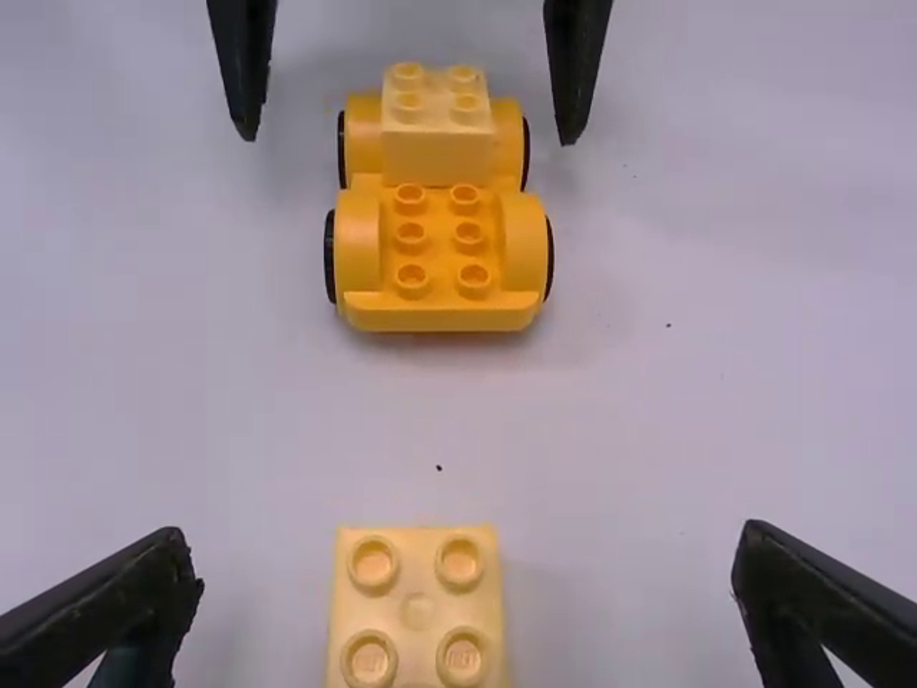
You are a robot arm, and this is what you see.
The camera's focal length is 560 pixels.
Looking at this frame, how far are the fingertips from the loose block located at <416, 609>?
16 mm
